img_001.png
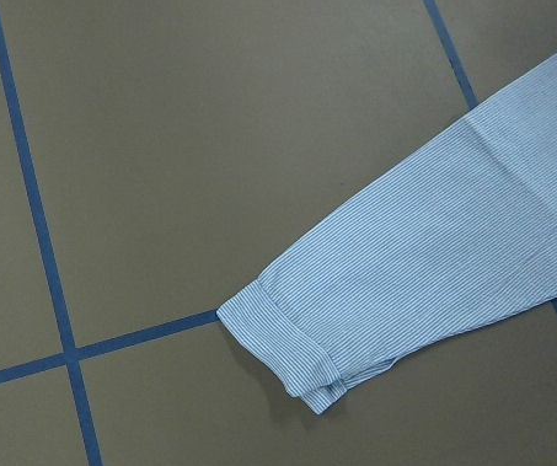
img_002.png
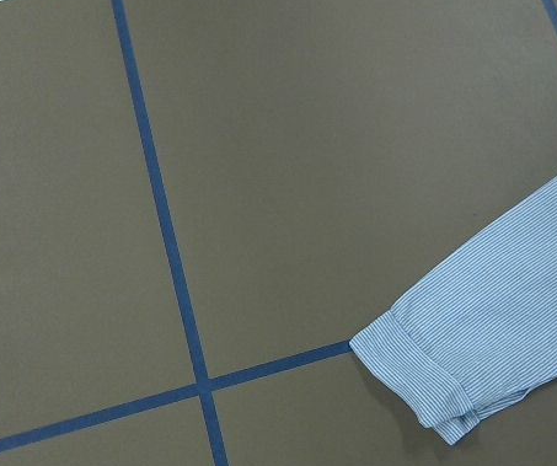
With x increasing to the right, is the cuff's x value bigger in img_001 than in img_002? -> No.
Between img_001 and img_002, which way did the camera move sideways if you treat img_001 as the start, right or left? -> Left.
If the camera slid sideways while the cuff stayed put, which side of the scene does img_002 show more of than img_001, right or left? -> Left.
